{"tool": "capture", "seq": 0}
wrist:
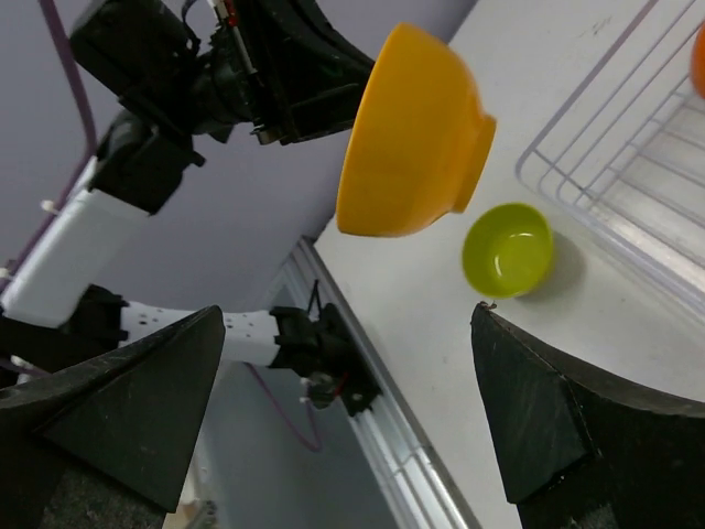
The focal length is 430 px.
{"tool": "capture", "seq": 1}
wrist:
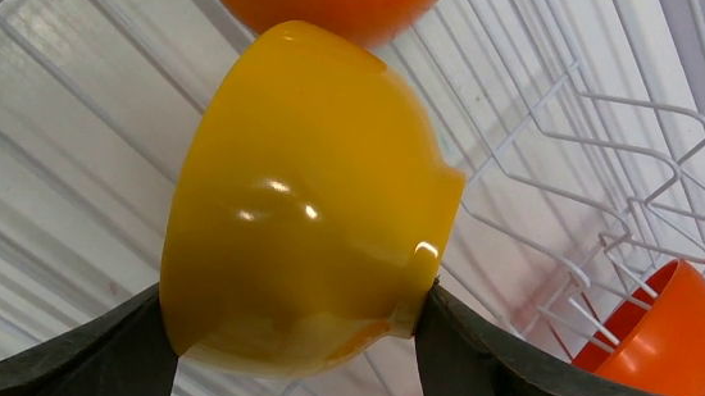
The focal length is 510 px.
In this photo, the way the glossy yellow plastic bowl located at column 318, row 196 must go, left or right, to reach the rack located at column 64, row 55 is left.
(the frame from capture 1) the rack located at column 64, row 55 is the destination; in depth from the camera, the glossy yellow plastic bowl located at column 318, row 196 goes farther
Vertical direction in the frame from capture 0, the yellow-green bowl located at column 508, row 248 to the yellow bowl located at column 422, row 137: up.
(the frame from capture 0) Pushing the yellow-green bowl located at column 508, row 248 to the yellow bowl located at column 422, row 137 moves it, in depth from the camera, closer
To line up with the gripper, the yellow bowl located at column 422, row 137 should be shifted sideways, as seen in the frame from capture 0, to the left.
